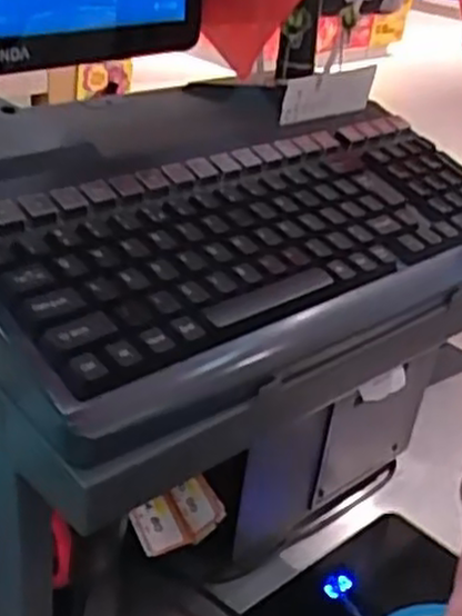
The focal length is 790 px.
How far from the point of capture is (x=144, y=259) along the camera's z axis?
39.9 cm

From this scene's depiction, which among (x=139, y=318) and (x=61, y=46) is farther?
(x=61, y=46)

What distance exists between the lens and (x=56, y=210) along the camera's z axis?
1.328ft

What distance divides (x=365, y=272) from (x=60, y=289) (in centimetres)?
18.1

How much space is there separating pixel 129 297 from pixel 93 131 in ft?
0.491

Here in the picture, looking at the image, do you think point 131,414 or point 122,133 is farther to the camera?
point 122,133

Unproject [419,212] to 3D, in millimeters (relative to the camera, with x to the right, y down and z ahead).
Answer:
(120, -61, 524)

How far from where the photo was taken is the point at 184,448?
0.363 m

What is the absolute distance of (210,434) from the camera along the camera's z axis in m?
0.374

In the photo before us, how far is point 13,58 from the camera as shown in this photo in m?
0.398

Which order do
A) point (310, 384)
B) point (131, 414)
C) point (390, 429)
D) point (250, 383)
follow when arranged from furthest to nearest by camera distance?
point (390, 429)
point (310, 384)
point (250, 383)
point (131, 414)

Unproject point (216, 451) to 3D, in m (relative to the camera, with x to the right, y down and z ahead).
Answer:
(-0.007, 0.071, 0.386)

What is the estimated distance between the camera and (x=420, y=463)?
2.320 feet

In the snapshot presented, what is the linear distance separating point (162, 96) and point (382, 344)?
255 mm

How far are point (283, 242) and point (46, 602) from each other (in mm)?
250

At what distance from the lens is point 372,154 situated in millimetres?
564

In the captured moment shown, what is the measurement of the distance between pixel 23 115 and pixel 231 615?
35.2 centimetres

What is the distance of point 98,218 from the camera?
0.414m

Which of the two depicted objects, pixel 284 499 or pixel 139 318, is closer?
pixel 139 318

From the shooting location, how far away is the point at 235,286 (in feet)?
1.331

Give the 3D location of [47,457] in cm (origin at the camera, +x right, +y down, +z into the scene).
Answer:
(-8.0, 6.5, 33.6)

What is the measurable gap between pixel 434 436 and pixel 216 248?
0.408 meters

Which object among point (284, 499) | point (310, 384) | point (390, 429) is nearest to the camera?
point (310, 384)
